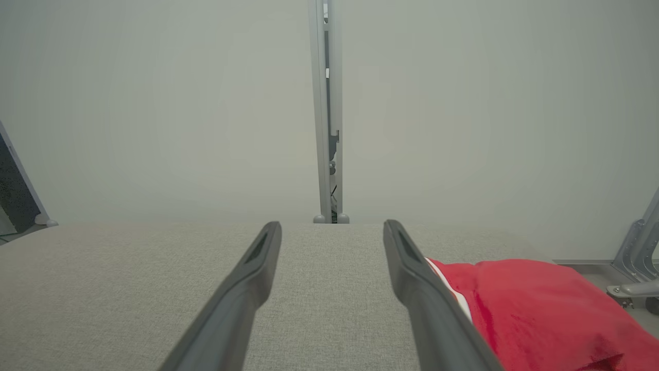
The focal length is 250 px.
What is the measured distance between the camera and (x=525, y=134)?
67.8 cm

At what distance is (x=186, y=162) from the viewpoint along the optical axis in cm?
75.8

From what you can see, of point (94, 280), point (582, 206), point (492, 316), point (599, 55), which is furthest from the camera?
point (582, 206)

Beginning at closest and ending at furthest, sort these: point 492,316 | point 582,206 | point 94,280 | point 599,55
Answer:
point 492,316
point 94,280
point 599,55
point 582,206

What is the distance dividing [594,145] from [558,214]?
21.5 cm

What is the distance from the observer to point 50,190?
807 mm

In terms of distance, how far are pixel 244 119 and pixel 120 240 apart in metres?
0.419

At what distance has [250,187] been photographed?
781 millimetres

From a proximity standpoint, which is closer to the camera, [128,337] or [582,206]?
[128,337]

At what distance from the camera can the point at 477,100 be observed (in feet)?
2.146

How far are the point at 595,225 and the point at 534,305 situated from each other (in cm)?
86.2

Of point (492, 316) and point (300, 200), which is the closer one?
point (492, 316)

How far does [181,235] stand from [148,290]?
0.155 metres

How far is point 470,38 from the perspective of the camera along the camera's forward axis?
1.978 ft

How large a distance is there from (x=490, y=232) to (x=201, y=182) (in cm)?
77.3

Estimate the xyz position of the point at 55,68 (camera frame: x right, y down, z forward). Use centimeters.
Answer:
(-76.3, -37.5, 66.5)

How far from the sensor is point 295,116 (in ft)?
2.300

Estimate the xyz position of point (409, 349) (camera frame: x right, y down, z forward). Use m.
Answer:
(0.079, 0.145, 0.249)

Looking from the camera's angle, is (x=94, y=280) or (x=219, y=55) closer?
(x=94, y=280)

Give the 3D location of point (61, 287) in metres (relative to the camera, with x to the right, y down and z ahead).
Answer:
(-0.383, 0.121, 0.343)

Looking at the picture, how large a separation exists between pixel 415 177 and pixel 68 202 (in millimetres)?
1137

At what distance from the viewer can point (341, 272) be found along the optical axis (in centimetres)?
35.4

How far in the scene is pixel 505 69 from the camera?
0.623m
